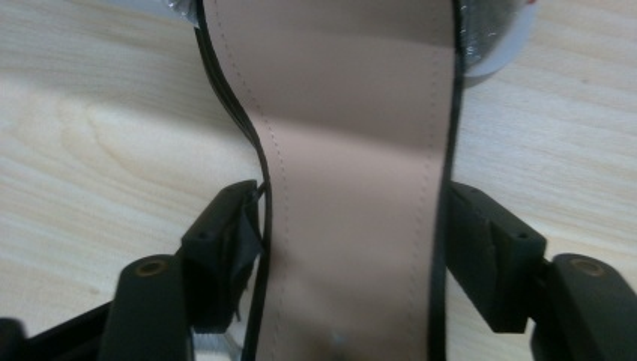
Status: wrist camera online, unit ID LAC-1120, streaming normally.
[request] ok so point (47, 23) and point (247, 113), which one is further away from the camera in this shot
[reply] Point (47, 23) is farther.
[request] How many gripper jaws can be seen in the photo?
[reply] Two gripper jaws can be seen.
[request] Is it the case that point (56, 32) is closer to the camera than point (331, 127)? Write 1 for yes and 0 for no.
[reply] 0
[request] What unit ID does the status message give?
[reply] The unit ID is LAC-1120.
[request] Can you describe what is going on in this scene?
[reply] A black gripper has a jaw on either side of a long beige item with dark edges and lines of stitching. Below it is a pale surface with a wood grain. Parts of something shiny and clear show near the top, along with a curved white edge on the right.
[request] Which is nearer to the camera, would you say: the worktop at (92, 151) or the spot at (353, 151)?
[reply] Looks like the spot at (353, 151).
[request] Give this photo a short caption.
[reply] Stitched beige item between black gripper jaws
